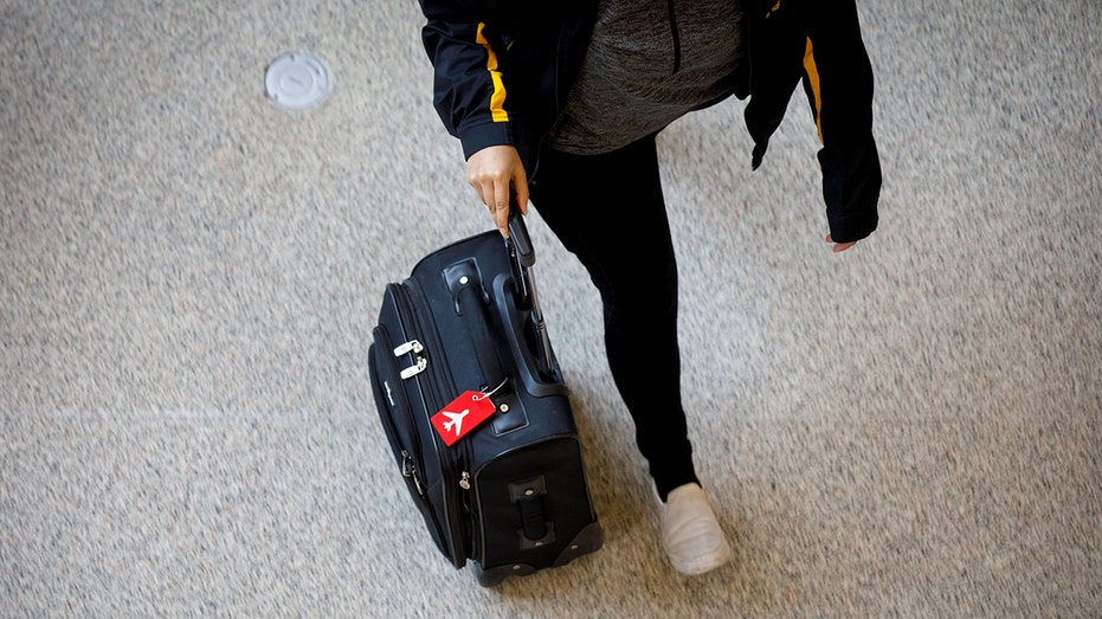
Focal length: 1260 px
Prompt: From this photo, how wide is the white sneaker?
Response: 0.10 m wide.

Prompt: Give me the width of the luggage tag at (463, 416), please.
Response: Close to 0.06 m.

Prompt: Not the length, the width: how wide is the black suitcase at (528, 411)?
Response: 0.29 m wide.

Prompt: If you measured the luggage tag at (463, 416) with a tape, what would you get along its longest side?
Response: Roughly 0.11 m at its longest.

